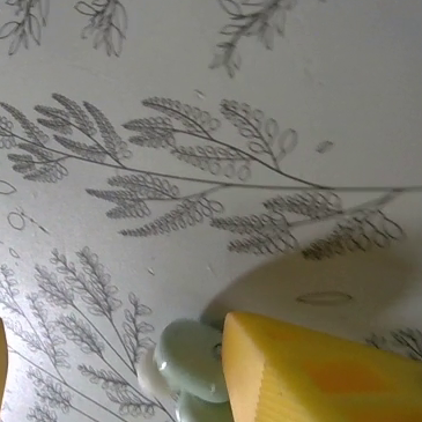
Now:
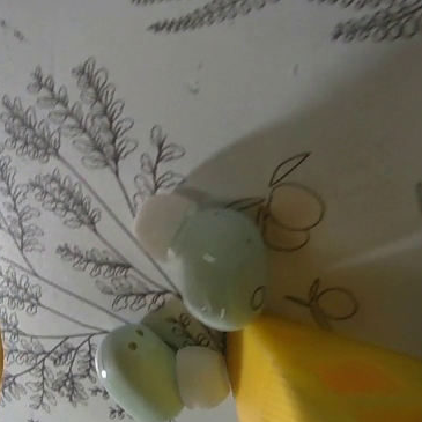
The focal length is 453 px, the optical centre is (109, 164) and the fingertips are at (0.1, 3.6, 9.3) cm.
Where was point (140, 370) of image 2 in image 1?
out of view
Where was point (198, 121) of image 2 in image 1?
[156, 292]
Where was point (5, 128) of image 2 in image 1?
[38, 284]
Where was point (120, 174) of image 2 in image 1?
[113, 320]
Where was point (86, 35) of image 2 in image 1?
[81, 233]
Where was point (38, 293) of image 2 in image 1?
[69, 397]
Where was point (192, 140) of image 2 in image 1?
[154, 304]
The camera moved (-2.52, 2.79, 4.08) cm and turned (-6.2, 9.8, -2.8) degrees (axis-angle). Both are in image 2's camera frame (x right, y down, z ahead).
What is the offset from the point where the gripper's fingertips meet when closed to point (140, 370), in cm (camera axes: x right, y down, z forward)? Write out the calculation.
In image 1: out of view, so can't triangulate
Estimated depth: about 9.3 cm
Right of the camera = (x - centre x) * depth / focal length = (140 - 109) * 9.3 / 453 = 0.6 cm
Down from the camera = (y - centre y) * depth / focal length = (370 - 164) * 9.3 / 453 = 4.2 cm
Offset = (right, down, depth) - fingertips = (0.6, 4.2, 9.3) - (0.1, 3.6, 9.3) = (0.5, 0.6, 0.0) cm
If I closed now, would that point be between the fingertips? yes
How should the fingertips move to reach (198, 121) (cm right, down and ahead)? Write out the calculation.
In image 1: (156, 292)
Lens distortion: small
With the camera's turn undone = (156, 292) rotated by (6.2, -9.8, 2.8) degrees = (73, 240)
Parallax in x = 73 - 198 = -125 px
Pixels from centre = 73 - 109 = -36 px
Depth = (focal length * move right - pixels from centre * move ahead) / parallax = (453 * (-2.52) - (-36) * 4.08) / (-125) = (-1141.56 - (-146.88)) / (-125) = -994.68 / (-125) = 8.0 cm
Right of the camera = (x - centre x) * depth / focal length = (198 - 109) * 8.0 / 453 = 1.6 cm
Down from the camera = (y - centre y) * depth / focal length = (121 - 164) * 8.0 / 453 = -0.8 cm
Offset = (right, down, depth) - fingertips = (1.6, -0.8, 8.0) - (0.1, 3.6, 9.3) = (1.5, -4.4, -1.3) cm
If I closed now, would that point be between the fingertips? no
